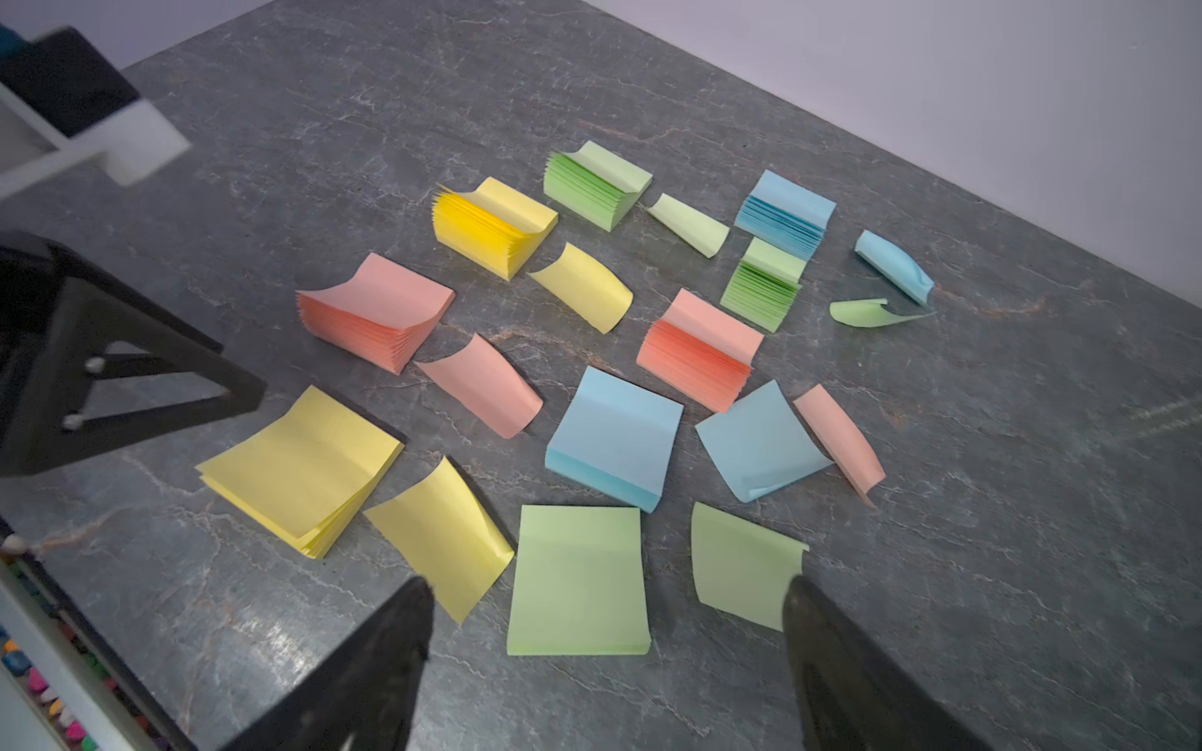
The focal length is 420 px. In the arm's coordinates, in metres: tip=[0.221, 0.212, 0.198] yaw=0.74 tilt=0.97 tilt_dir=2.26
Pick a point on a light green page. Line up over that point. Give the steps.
Light green page: pixel (578, 611)
Spot straight below the gripper: (584, 611)
Error right in the picture ≈ -0.004 m
Error up in the picture ≈ 0.000 m
Picture right, in the arm's axes = (cos(yaw), sin(yaw)) = (cos(0.74), sin(0.74)) = (0.738, 0.674)
Picture up, in the arm's axes = (-sin(yaw), cos(yaw)) = (-0.674, 0.738)
Move = error right × picture right + error up × picture up = -0.004 × (0.738, 0.674) + 0.000 × (-0.674, 0.738) = (-0.003, -0.003) m
Goal = tip + move = (0.221, 0.212) + (-0.003, -0.003) = (0.218, 0.209) m
Length of the move = √((-0.003)² + (-0.003)²) = 0.004 m
Lined up before the move (within 0.02 m)? 0.004 < 0.02, so yes
